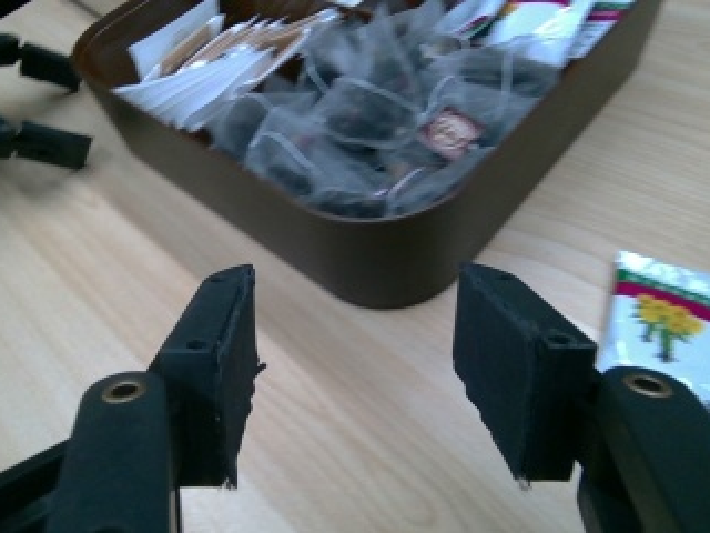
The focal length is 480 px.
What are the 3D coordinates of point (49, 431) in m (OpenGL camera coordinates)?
(-0.136, -0.074, -0.204)

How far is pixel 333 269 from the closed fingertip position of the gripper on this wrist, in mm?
89

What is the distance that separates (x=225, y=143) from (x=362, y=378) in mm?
121

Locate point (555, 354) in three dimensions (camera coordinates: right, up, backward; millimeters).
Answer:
(29, -13, -72)

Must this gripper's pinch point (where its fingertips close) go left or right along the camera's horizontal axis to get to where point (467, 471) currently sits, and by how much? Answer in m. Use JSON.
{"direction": "right", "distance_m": 0.041}

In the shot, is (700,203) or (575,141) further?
(575,141)

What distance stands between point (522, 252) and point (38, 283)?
253 millimetres

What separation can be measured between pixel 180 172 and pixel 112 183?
7.2cm

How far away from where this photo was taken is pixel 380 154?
206 millimetres

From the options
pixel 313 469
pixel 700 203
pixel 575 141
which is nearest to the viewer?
pixel 313 469

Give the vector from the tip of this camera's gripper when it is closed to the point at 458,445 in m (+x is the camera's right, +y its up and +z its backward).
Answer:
(0.038, -0.060, -0.071)

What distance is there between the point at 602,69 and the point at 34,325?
304 millimetres

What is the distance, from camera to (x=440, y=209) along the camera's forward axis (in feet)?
0.550

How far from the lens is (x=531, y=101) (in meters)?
0.203

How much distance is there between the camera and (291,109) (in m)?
0.224

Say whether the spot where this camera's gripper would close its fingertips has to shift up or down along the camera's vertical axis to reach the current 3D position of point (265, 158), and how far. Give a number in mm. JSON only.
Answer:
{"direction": "up", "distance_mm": 51}

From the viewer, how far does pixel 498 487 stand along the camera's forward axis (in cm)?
17.4

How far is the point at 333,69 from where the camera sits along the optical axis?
0.235 metres

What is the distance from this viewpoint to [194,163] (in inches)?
8.78

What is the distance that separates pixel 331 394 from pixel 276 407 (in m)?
0.024

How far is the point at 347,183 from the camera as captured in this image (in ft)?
0.633

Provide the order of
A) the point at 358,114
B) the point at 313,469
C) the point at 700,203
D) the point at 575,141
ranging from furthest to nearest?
the point at 575,141 > the point at 700,203 > the point at 358,114 > the point at 313,469

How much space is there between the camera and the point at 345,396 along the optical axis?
0.651 feet

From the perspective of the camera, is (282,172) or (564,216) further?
(564,216)

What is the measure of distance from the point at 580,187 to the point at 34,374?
0.920 ft

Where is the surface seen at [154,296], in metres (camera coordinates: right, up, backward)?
(-0.102, -0.015, -0.238)

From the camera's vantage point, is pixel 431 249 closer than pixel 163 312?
Yes
